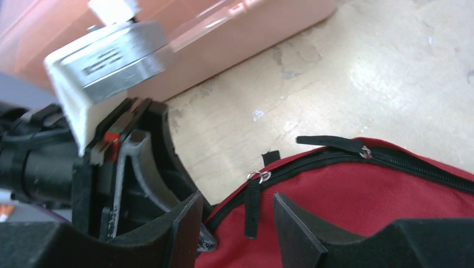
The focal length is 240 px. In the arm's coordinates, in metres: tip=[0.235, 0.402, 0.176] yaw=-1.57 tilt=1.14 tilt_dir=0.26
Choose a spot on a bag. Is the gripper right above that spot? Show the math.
Bag: pixel (361, 182)
Going straight down, the gripper lands at: (263, 201)
Gap right in the picture: about 0.067 m
Gap up in the picture: about 0.010 m
Picture right, in the arm's axes = (cos(yaw), sin(yaw)) = (cos(-1.57), sin(-1.57)) = (0.001, -1.000)
Picture up, in the arm's axes = (-sin(yaw), cos(yaw)) = (1.000, 0.001)
Move = gap right * picture right + gap up * picture up = 0.067 * (0.001, -1.000) + 0.010 * (1.000, 0.001) = (0.010, -0.067) m
New position = tip + move = (0.235, 0.402) + (0.010, -0.067) = (0.245, 0.335) m
Distance to move = sqrt(0.010^2 + (-0.067)^2) = 0.068 m
Lined up (within 0.02 m)? 0.068 >= 0.02, so no
